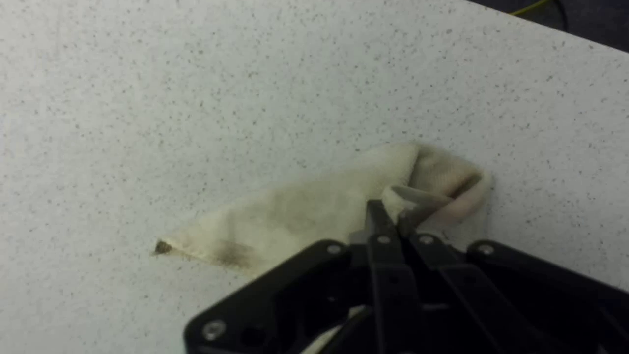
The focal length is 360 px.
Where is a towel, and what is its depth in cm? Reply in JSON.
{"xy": [245, 237], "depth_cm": 23.2}
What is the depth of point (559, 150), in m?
0.222
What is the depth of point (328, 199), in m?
0.221
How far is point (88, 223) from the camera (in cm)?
24.8
